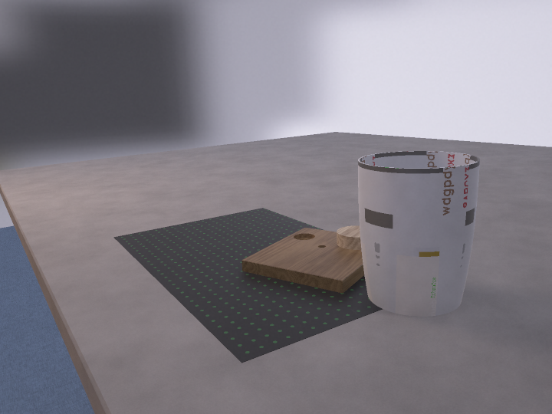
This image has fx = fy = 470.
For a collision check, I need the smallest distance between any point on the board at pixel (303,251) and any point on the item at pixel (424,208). 13 mm
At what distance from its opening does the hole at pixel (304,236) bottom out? 5 mm
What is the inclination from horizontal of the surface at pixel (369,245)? 86°
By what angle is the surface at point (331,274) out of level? 1°
